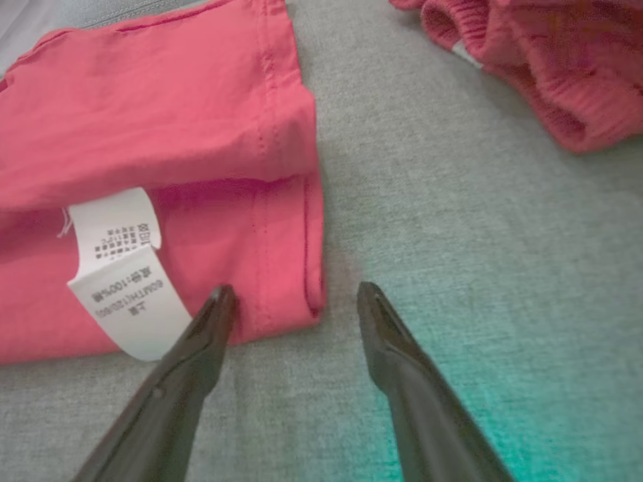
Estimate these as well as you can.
Would you say the white care label at (125,301) is wider than 0.05 m? (Y/N) N
Tell me whether the white care label at (125,301) has to head closer to the camera or farther from the camera to reach the red garment at (62,120). farther
With the red garment at (62,120) as the reference, is the white care label at (125,301) down or up on screen? down
camera fixed. does the red garment at (62,120) move left or right to get centred horizontally? right
